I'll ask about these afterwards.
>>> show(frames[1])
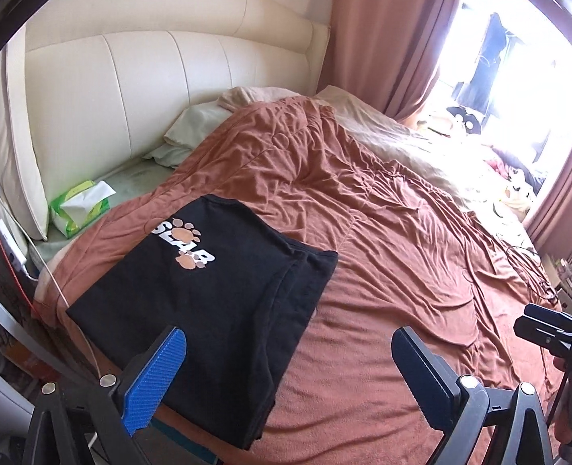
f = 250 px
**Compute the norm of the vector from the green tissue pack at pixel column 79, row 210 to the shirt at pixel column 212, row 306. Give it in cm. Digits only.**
38.3

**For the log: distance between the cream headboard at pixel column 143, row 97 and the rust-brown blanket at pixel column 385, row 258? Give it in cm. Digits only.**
75.3

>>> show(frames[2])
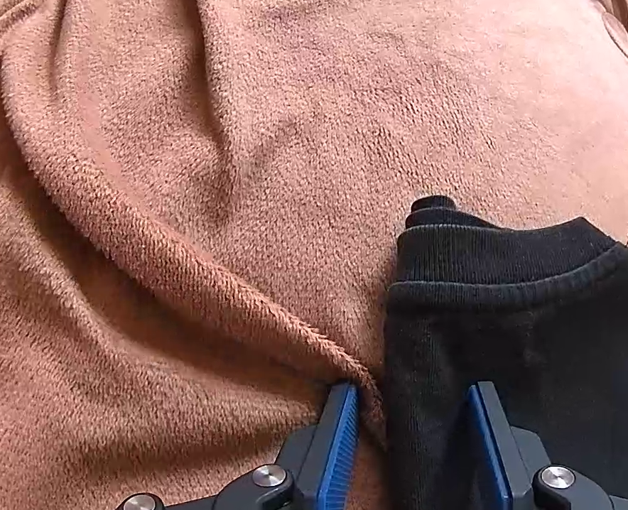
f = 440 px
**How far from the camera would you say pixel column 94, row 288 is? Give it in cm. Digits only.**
10.3

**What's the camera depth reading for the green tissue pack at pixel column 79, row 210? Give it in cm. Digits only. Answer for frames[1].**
39.2

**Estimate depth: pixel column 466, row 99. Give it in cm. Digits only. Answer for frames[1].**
141.4

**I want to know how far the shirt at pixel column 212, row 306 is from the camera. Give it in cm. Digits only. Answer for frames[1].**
31.5

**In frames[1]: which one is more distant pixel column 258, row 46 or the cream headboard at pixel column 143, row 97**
pixel column 258, row 46

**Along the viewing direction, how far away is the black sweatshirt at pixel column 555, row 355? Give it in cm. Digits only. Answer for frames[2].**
12.5

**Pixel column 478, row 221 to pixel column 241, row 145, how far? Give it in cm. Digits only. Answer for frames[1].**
97.7

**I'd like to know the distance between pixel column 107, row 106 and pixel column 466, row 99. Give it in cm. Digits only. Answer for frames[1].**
229.5

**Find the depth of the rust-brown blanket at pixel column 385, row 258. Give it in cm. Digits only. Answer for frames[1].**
55.5

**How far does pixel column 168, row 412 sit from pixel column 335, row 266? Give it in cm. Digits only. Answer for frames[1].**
35.9

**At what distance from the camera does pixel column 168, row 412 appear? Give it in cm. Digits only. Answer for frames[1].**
21.1

